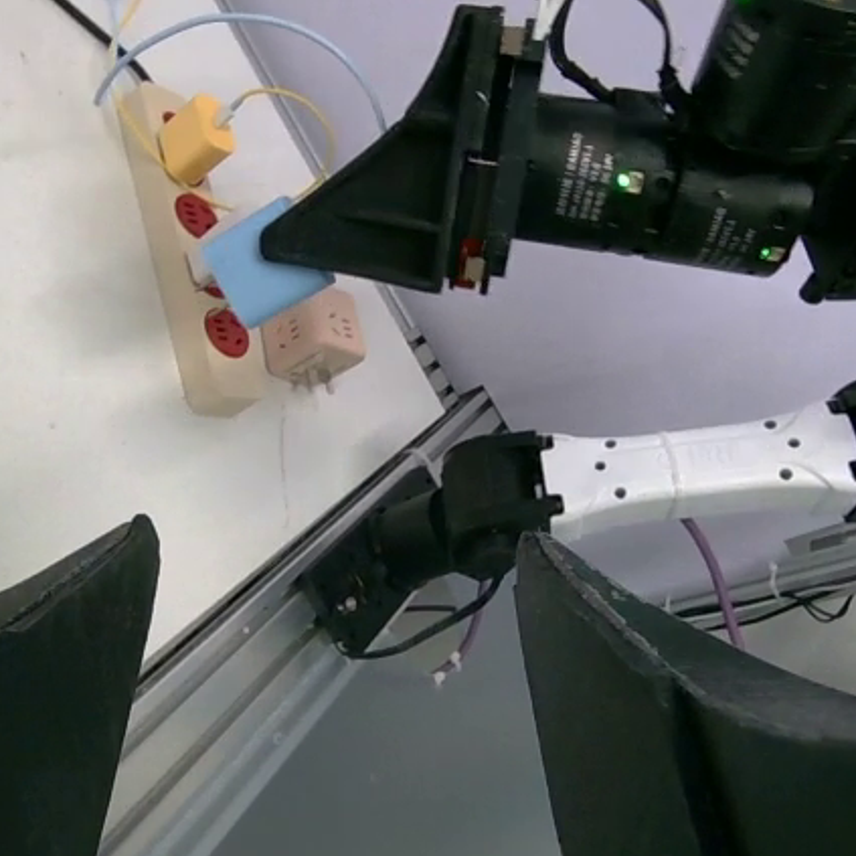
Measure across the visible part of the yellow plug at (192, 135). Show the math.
Real span ~ 4.5 cm
Edge pixels: (175, 115), (217, 164)
Span in the image = sqrt((217 - 175)**2 + (164 - 115)**2) = 65 px
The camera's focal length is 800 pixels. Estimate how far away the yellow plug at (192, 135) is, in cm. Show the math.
Distance from the camera = focal length * real span / span in the image = 800 * 4.5 / 65 = 55.4 cm
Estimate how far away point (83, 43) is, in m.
0.578
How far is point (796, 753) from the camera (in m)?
0.053
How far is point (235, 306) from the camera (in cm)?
34.8
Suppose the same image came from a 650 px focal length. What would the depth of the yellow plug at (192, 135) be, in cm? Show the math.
Distance from the camera = focal length * real span / span in the image = 650 * 4.5 / 65 = 45.0 cm
